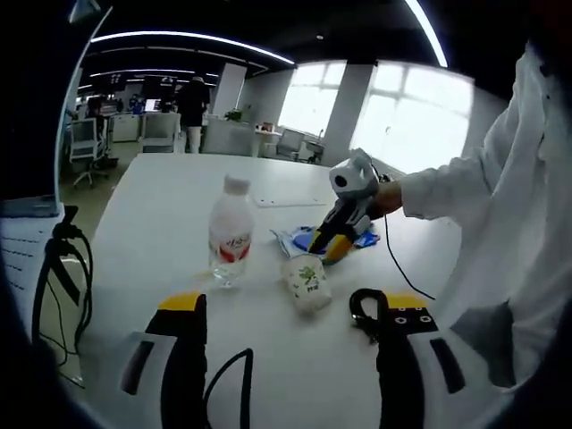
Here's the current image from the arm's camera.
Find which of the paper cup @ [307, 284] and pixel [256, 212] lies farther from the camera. pixel [256, 212]
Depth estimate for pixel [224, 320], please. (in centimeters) 21.9 cm
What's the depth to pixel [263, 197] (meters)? 0.616 m
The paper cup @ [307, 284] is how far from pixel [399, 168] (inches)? 105.5 in
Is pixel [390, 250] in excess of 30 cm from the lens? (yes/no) yes
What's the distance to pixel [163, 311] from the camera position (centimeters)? 7.0 cm
